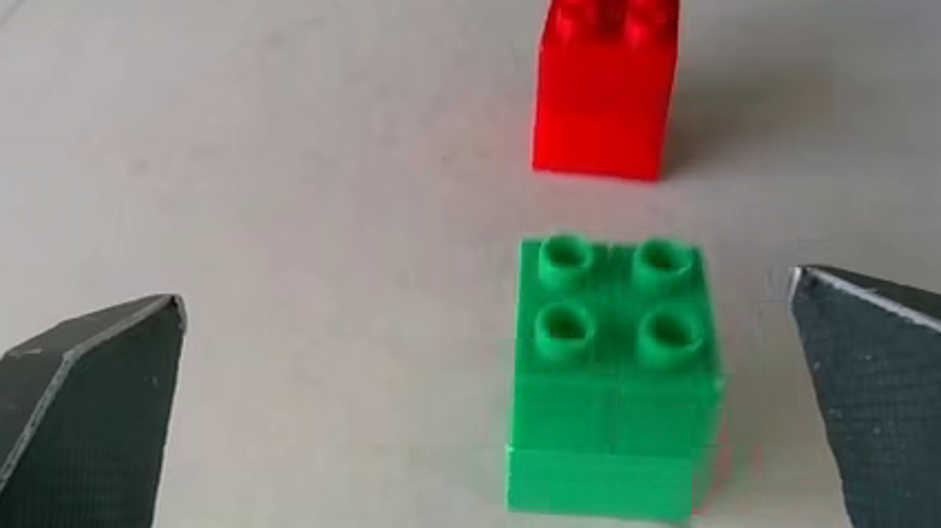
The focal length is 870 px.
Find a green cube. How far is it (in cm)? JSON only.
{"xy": [617, 381], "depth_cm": 13.5}
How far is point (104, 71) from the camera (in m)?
0.275
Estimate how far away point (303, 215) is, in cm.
21.8
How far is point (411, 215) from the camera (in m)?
0.215
